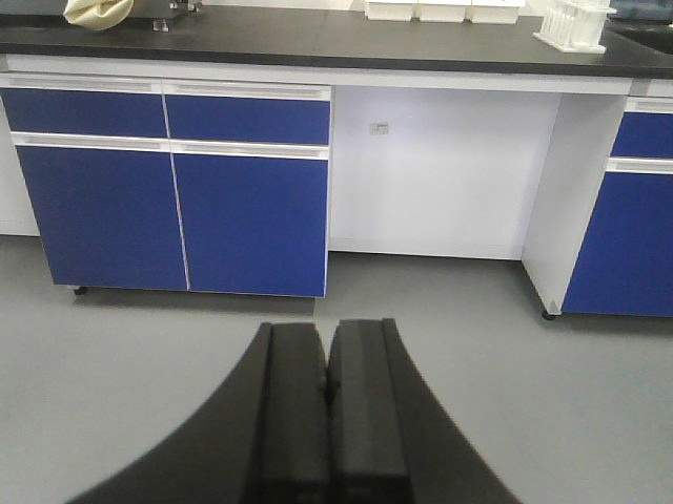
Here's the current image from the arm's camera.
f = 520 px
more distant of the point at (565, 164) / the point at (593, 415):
The point at (565, 164)
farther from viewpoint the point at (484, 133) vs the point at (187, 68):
The point at (484, 133)
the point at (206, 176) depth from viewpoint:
130 centimeters
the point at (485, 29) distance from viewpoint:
145 centimeters
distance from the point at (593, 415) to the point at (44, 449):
122 centimeters
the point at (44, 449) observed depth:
110 centimeters
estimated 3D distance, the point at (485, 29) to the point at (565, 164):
43 centimeters
